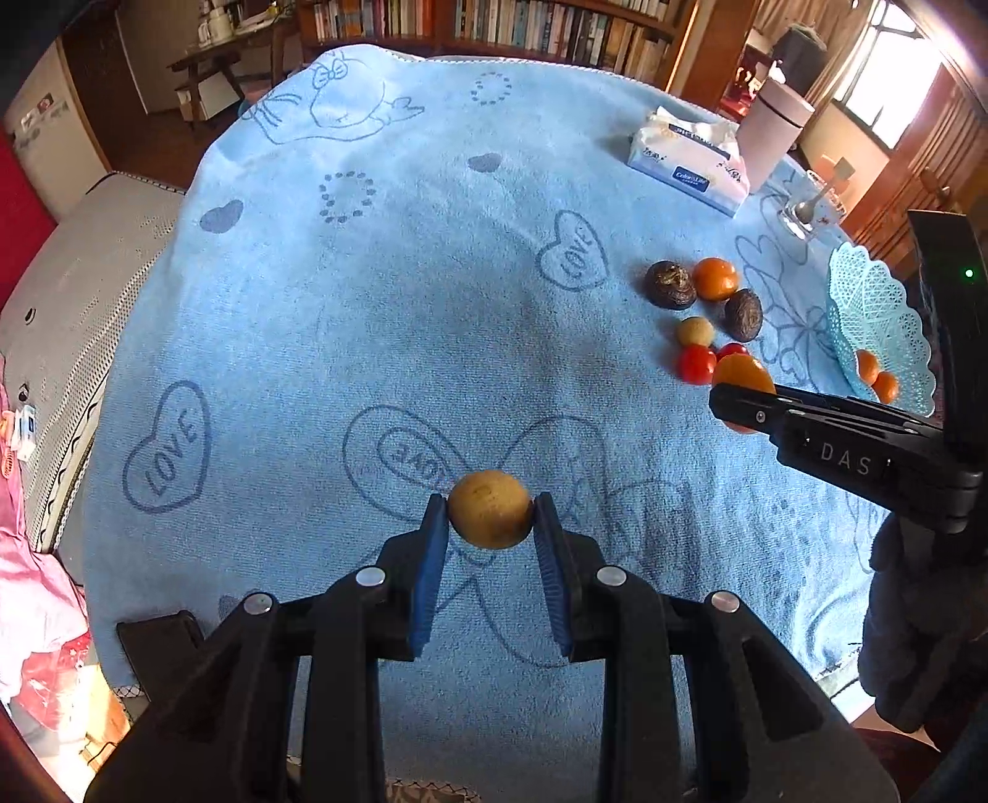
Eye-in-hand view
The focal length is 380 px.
Input: If the tissue pack seen at <694, 157> and the tan round fruit seen at <488, 503> were towed in a line straight toward the camera, would the tissue pack seen at <694, 157> be in front?
Output: no
Input: From the camera's view, to catch the tan round fruit seen at <488, 503> before it topples sideways into the tissue pack seen at <694, 157>, put the support on its right or left side?
Output: right
Input: If paper is unrolled rightward across the image from beyond both, which of the tissue pack seen at <694, 157> or the tan round fruit seen at <488, 503> vanishes under it second?
Output: the tissue pack
